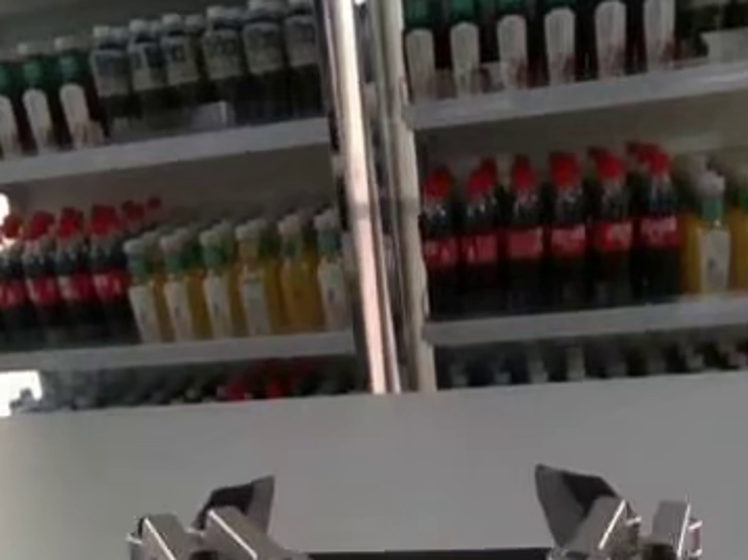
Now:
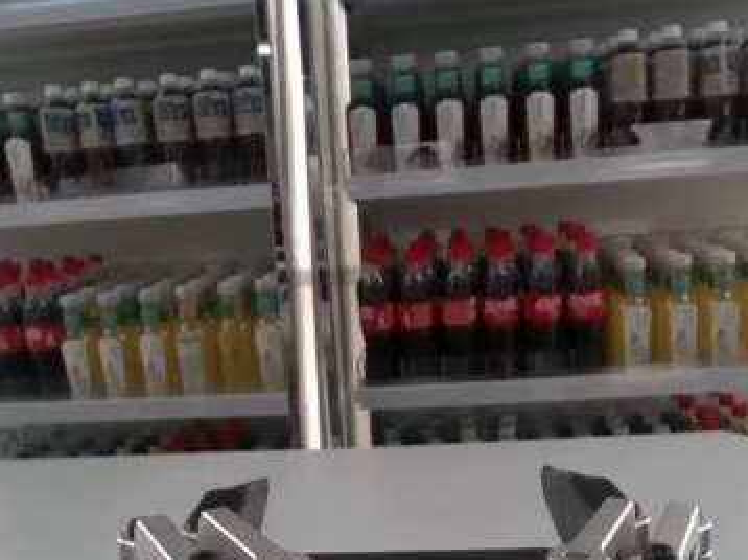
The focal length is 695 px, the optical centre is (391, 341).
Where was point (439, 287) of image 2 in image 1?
[504, 218]
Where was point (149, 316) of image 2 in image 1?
[211, 259]
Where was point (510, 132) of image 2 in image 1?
[578, 48]
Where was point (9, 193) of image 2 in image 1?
[67, 140]
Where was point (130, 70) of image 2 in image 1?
[179, 4]
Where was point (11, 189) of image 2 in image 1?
[69, 136]
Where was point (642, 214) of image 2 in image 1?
[721, 129]
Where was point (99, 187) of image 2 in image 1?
[154, 129]
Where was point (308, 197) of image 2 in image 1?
[364, 129]
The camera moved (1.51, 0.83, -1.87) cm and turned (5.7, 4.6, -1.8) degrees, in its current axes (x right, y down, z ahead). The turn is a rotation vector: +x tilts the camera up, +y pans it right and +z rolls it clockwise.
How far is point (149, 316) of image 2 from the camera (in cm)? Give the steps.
Same point in image 1: (211, 259)
Lens distortion: small
Corrected for the turn = (211, 259) rotated by (-5.7, -4.6, 1.8) degrees = (153, 321)
Disparity in y = 321 - 316 = 5 px, too small to triangulate
Estimated depth ≈ 124.2 cm
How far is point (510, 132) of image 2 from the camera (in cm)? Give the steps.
Same point in image 1: (578, 48)
Lens distortion: small
Corrected for the turn = (578, 48) rotated by (-5.7, -4.6, 1.8) degrees = (521, 136)
Disparity in x = 521 - 510 = 11 px
Pixels from centre = 521 - 391 = 130 px
Depth = (focal length × move right - pixels from centre × move ahead) / disparity = (695 × 1.51 - 130 × (-1.87)) / 11 = (1049.45 - (-243.1)) / 11 = 1292.55 / 11 = 117.5 cm
